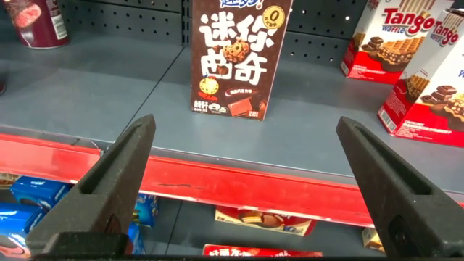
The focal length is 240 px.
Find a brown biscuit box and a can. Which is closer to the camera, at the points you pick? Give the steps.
Brown biscuit box: at (239, 27), depth ≈ 23.0 cm
Can: at (36, 17), depth ≈ 36.0 cm
Compare the depths: 23.0 < 36.0
Closer to the camera: brown biscuit box
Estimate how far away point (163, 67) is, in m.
0.381
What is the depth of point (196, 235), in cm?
59.8
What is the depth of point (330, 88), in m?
0.387
